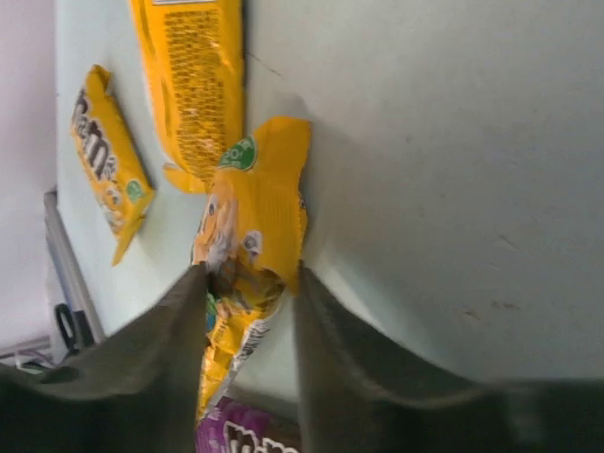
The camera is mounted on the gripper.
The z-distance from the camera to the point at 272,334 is 7.6 in.
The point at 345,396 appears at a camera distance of 2.6 in.
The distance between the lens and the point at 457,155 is 4.6 in.
